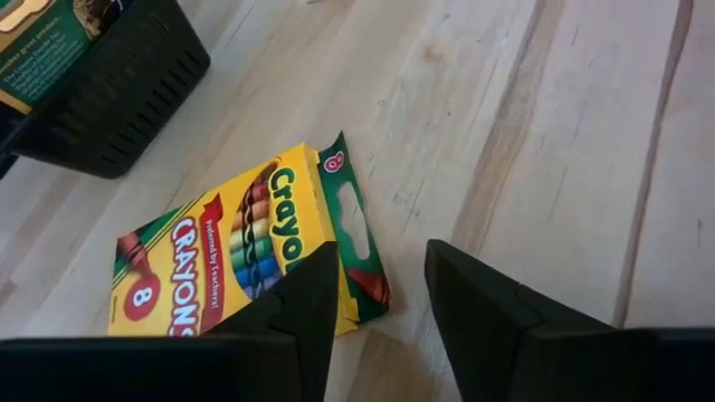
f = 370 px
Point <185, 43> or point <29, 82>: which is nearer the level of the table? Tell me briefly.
Point <185, 43> is lower.
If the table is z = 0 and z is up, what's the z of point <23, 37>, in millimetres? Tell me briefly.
It's 73 mm up.
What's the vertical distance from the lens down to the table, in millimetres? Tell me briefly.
The camera is at 108 mm.
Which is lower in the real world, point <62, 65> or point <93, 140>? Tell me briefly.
It's point <93, 140>.
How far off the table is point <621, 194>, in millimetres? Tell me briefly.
It's 0 mm up.
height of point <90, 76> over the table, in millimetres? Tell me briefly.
Its height is 46 mm.
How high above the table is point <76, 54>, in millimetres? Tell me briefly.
It's 55 mm up.
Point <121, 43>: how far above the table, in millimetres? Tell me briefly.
Its height is 45 mm.
